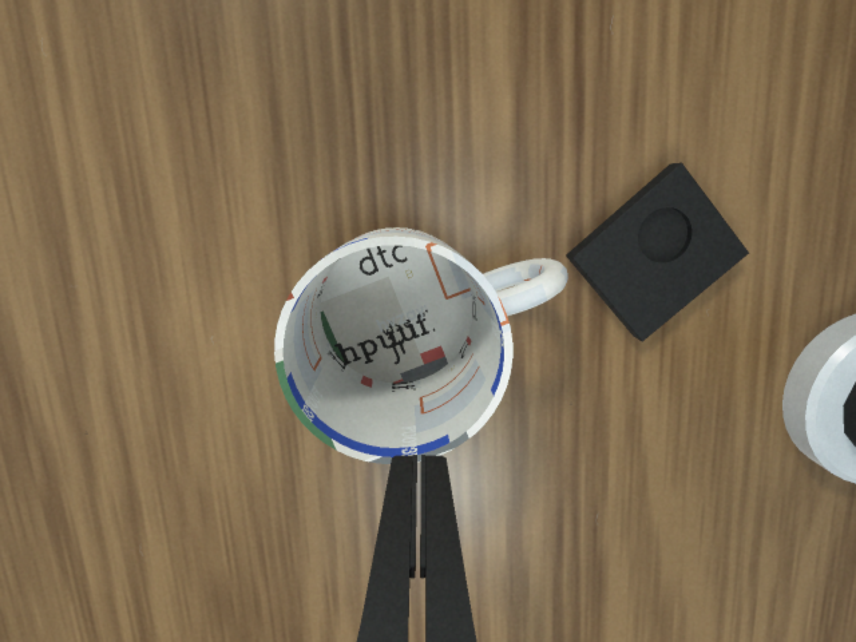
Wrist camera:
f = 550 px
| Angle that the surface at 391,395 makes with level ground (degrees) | 88° |
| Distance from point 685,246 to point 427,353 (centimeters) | 13.3 cm |
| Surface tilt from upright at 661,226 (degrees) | 90° |
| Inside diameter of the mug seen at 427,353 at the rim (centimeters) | 7.8 cm |
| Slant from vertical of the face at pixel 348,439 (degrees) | 1° |
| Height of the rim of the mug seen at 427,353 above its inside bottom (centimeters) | 7.4 cm |
